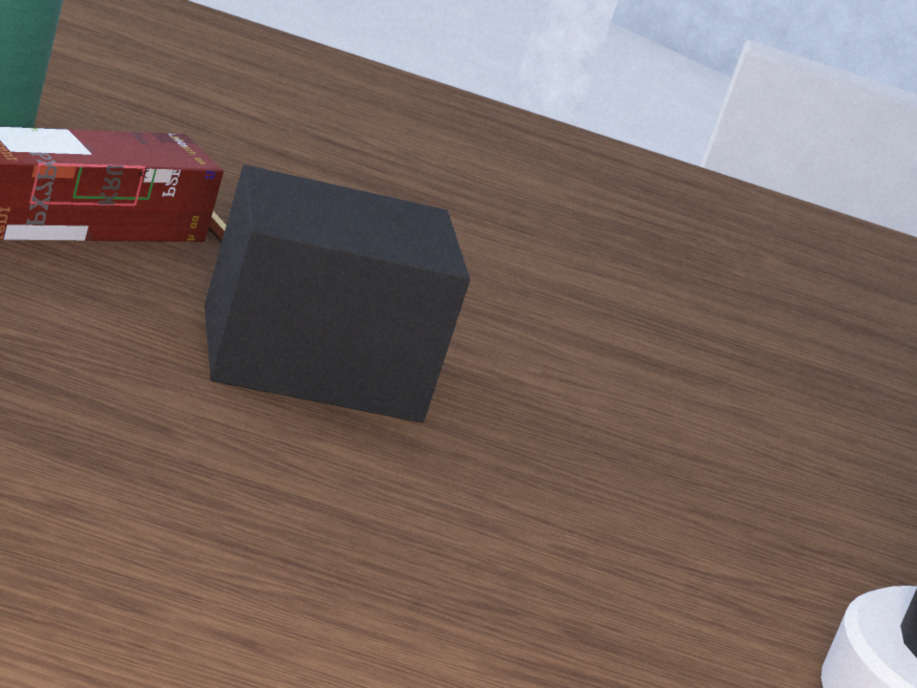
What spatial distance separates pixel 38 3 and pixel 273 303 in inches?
9.42

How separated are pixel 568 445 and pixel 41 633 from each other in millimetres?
333

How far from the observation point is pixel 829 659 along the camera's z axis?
93.0 cm

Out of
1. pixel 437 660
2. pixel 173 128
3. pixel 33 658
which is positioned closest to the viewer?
pixel 33 658

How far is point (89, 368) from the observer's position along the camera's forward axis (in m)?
0.998

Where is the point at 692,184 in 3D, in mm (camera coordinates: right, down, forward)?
(150, -102, 1464)

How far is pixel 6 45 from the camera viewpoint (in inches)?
44.92

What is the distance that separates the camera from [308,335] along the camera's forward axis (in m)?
1.017

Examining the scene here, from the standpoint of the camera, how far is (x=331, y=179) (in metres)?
1.287

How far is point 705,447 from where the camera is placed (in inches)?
43.78

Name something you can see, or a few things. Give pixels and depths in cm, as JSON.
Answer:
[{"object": "box", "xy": [333, 294], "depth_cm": 101.0}]

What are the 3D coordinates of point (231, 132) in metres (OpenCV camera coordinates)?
(-0.130, -0.121, 1.307)

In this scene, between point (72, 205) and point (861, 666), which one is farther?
point (72, 205)

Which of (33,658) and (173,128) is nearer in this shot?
(33,658)

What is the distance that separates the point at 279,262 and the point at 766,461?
0.904 feet

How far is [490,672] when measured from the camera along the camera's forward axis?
873 millimetres

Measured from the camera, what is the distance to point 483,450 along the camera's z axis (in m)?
1.039

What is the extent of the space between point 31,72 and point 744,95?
1.368 m
